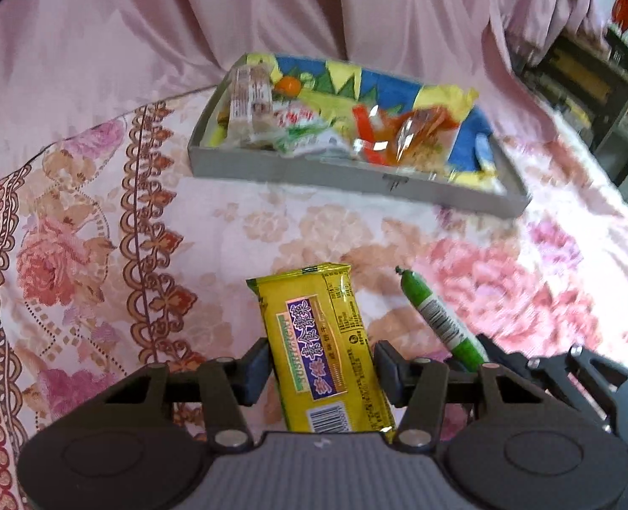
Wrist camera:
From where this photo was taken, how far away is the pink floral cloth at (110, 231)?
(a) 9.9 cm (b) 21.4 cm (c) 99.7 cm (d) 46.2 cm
(b)
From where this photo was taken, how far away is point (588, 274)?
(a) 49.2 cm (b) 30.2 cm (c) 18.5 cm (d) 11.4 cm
(b)
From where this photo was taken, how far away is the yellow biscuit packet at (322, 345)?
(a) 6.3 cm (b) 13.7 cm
(b)
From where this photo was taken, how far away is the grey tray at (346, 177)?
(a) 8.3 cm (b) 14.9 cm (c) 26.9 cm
(c)
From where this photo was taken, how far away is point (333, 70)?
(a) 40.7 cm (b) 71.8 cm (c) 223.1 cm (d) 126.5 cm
(a)
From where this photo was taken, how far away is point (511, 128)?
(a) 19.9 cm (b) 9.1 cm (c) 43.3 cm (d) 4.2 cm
(c)
